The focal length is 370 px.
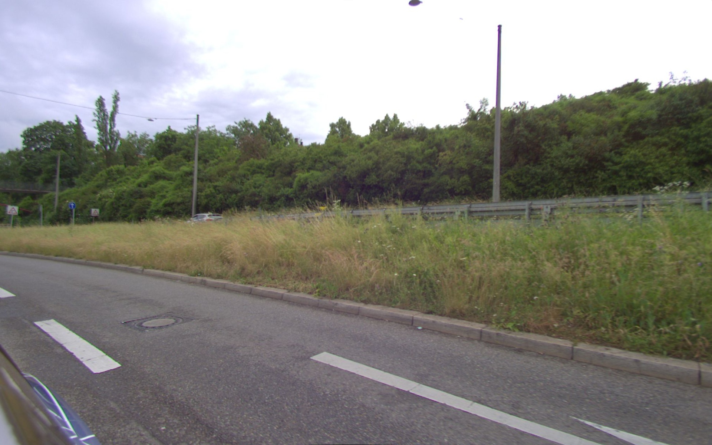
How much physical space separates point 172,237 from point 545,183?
64.0 feet

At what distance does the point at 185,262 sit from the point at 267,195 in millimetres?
23514

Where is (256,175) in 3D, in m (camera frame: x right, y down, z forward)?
(-9.84, -4.62, 38.85)

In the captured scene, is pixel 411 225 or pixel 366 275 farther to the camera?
pixel 411 225

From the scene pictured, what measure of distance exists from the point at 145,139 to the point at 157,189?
1584 inches

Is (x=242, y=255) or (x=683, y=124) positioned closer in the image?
(x=242, y=255)

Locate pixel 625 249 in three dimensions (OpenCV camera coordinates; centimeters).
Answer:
(376, 38, 506)

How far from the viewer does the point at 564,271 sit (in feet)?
15.4

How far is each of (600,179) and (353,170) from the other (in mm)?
15941

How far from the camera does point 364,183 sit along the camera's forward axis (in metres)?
28.1

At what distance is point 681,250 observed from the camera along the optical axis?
4.30 meters

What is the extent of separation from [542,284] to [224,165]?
4789 cm

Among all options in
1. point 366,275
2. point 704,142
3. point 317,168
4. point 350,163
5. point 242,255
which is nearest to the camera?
point 366,275

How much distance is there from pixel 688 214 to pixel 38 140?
10380 cm

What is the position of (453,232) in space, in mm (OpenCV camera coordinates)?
(2151, 235, 7715)

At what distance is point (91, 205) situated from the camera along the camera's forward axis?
52315 millimetres

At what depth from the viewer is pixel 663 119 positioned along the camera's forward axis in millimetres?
20221

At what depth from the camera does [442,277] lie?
6.30 meters

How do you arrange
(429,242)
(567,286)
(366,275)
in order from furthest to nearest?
1. (429,242)
2. (366,275)
3. (567,286)

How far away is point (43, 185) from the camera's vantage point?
72.0 m

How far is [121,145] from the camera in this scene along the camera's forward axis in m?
78.1

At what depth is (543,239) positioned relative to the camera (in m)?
6.38

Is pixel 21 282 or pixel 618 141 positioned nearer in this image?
pixel 21 282
